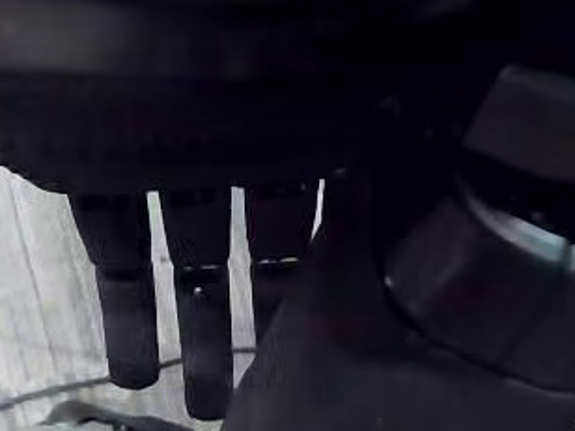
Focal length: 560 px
Input: What's the depth to the spot at pixel column 140, row 420 (centimeters)?
Output: 60.3 cm
Input: how far past the spot at pixel column 126, row 116 is the spot at pixel column 45, row 392, depth-wise
Report lengths in centimeters.
Output: 54.7 cm
Input: Work out how far the spot at pixel column 379, row 252 is from the camera's viewpoint. Report lengths in centimeters.
Output: 6.1 cm
Input: Which has more distance from the camera: the spot at pixel column 49, row 267 or the spot at pixel column 55, row 142?
Output: the spot at pixel column 49, row 267
Input: From the viewpoint of this shot, is the spot at pixel column 236, row 71 under 9 cm away?
Output: yes
Input: How far apart, point to point, are the spot at pixel column 379, row 252 and the spot at pixel column 49, row 267 (centimeters)?
Output: 65.6 cm
